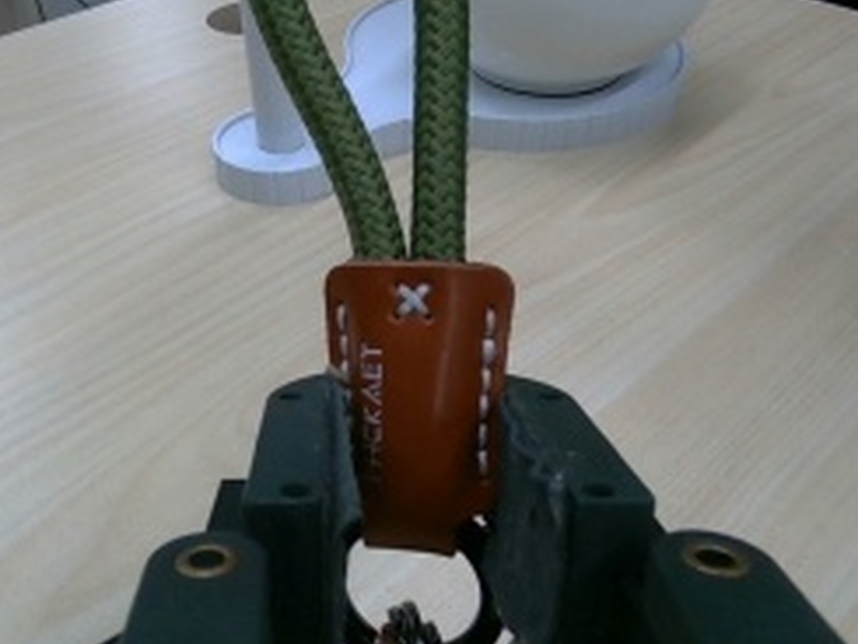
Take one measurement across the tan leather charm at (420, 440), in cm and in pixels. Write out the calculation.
Real size ≈ 3.5 cm
Endpoints: (420, 264), (420, 547)
Apparent size = 547 - 264 = 283 px
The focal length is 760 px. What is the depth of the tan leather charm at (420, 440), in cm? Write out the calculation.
Distance from the camera = focal length · real size / apparent size = 760 · 3.5 / 283 = 9.4 cm
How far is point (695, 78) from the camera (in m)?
0.387
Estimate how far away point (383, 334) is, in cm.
9.0
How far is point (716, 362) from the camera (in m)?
0.251
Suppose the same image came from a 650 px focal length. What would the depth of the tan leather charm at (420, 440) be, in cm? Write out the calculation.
Distance from the camera = focal length · real size / apparent size = 650 · 3.5 / 283 = 8.0 cm
